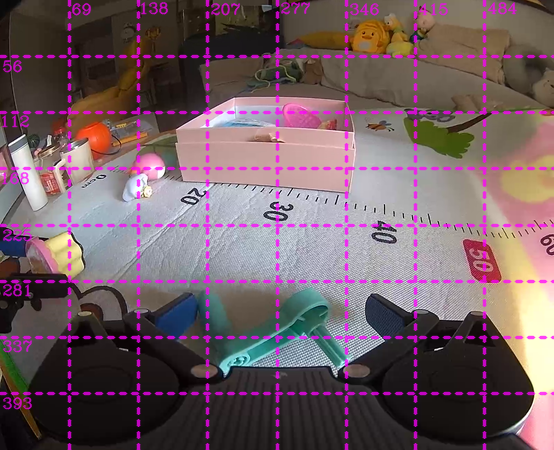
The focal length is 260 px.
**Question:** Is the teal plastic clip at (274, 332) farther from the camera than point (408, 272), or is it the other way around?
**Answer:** Point (408, 272).

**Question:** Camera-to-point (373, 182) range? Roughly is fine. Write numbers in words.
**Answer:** Twelve inches.

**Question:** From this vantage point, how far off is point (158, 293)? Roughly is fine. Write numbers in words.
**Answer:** Seven inches.

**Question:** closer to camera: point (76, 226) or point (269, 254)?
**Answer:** Point (269, 254).

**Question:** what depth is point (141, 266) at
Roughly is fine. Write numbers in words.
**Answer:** Seven inches.

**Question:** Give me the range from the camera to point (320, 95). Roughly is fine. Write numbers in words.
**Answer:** Forty-eight inches.

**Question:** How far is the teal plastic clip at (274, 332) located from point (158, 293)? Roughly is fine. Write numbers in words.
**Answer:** Four inches.

